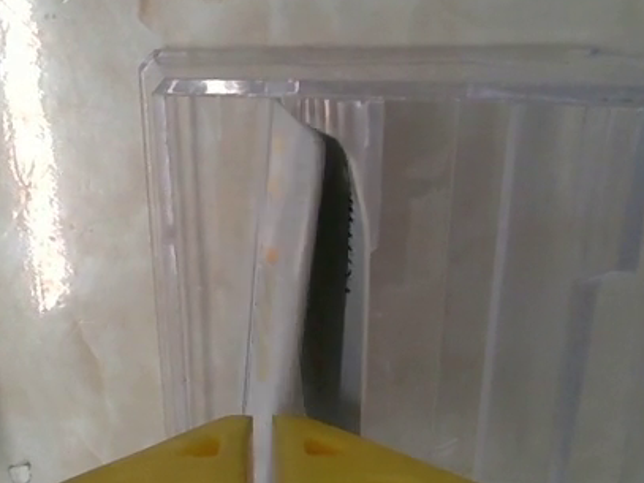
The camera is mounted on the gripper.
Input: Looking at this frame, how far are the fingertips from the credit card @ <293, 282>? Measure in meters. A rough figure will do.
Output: 0.03 m
